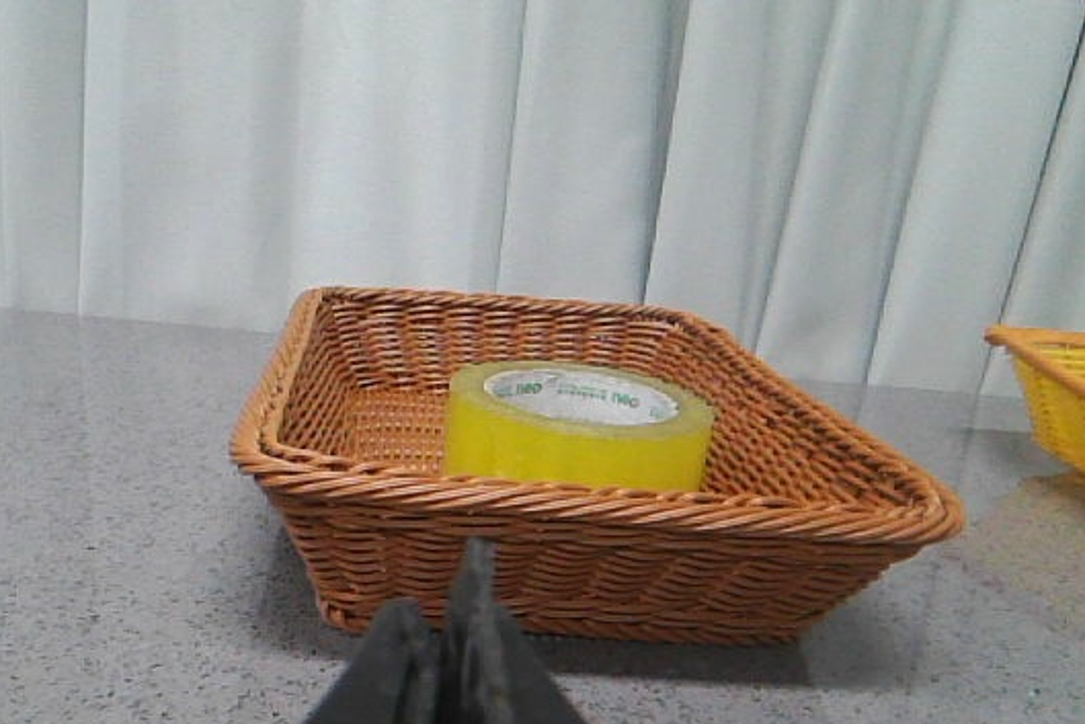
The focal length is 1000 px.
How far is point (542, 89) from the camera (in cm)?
72.3
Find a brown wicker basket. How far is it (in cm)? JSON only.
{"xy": [411, 538], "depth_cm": 31.3}
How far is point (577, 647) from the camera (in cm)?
34.9
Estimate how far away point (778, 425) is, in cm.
45.1
